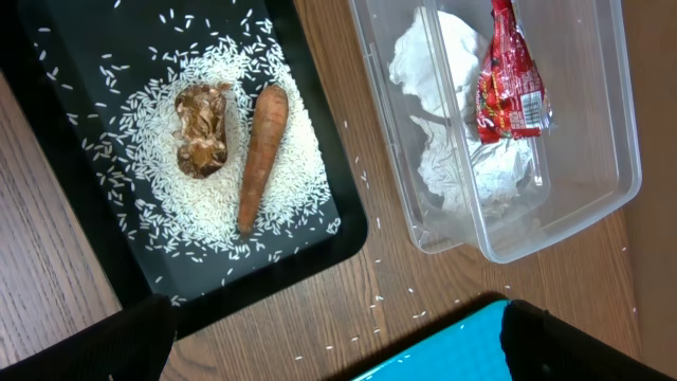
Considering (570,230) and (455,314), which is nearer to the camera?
(570,230)

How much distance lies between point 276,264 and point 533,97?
284mm

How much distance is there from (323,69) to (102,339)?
0.906ft

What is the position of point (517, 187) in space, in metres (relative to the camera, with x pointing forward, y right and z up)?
(0.384, 0.200, 0.004)

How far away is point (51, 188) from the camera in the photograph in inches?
9.56

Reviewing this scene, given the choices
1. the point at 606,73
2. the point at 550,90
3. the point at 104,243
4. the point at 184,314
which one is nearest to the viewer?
the point at 104,243

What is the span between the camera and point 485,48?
333mm

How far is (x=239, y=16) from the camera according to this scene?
0.906ft

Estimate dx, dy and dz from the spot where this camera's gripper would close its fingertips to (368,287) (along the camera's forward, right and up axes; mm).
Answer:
(241, 29, -60)

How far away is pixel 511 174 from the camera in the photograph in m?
0.367

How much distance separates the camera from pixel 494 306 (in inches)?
15.30

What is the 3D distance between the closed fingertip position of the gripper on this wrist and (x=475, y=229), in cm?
19.1

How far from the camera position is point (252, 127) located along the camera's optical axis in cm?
27.0

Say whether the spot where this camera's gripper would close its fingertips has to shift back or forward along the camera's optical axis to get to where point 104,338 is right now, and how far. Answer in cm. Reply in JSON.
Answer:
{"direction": "back", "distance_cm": 2.7}

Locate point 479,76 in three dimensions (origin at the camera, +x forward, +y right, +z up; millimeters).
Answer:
(331, 136, 111)

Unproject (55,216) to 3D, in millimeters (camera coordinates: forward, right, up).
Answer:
(245, -205, -18)

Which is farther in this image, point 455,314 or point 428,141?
point 455,314

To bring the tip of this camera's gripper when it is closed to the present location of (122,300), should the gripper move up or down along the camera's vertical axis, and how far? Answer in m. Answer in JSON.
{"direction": "down", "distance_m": 0.039}

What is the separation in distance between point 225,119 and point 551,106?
0.331 m

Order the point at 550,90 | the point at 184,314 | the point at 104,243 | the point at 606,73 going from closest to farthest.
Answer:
the point at 104,243
the point at 184,314
the point at 606,73
the point at 550,90

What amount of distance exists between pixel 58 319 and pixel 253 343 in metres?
0.146

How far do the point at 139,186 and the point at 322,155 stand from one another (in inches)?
5.78

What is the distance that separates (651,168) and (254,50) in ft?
1.592

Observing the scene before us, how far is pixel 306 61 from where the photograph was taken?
275 mm

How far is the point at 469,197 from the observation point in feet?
0.825

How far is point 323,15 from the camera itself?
11.84 inches

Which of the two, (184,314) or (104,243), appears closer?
(104,243)
